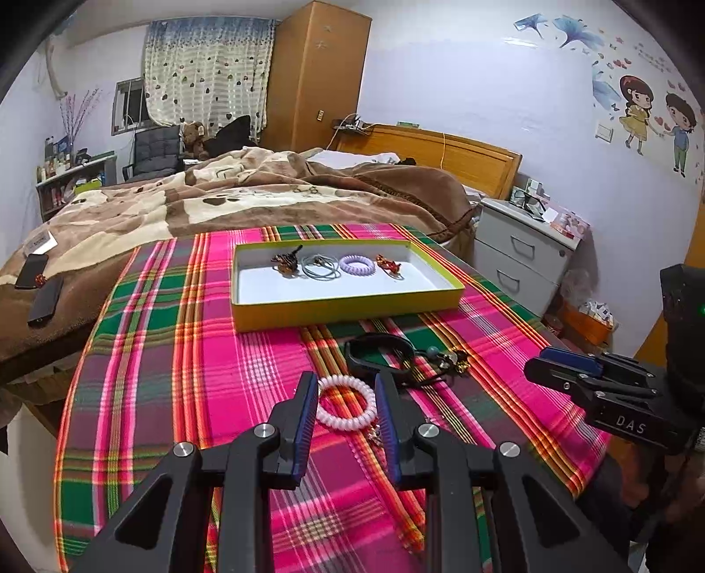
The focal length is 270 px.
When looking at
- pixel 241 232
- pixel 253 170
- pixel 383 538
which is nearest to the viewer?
pixel 383 538

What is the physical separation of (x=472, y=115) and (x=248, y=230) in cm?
148.9

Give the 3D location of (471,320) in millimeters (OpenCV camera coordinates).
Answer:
(159, 44, 334)

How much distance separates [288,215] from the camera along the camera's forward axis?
76.4 cm

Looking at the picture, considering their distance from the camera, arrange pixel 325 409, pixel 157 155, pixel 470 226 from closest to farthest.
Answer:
pixel 325 409, pixel 470 226, pixel 157 155

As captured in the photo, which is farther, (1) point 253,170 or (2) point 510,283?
(1) point 253,170

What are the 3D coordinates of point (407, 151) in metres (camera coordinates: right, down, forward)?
(0.356, -0.888, 1.603)

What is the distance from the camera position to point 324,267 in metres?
0.389

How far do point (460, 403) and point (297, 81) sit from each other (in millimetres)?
2293

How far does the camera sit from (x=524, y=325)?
1.129 feet

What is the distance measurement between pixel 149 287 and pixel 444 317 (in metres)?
0.395

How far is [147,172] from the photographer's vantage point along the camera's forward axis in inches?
65.26

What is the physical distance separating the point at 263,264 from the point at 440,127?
62.77 inches

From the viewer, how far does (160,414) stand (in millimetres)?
155

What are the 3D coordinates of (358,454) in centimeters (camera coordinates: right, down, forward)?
(0.5, 11.8, 16.5)

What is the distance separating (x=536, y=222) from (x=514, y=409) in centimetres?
85.4

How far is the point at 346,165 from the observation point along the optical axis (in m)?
1.537

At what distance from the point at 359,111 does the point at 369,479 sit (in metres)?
2.449

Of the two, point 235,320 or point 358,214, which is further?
point 358,214

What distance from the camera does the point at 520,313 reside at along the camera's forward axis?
370 mm

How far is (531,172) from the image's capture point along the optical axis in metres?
1.087

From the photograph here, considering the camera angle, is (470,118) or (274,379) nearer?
(274,379)

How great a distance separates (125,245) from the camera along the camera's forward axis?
0.496 meters
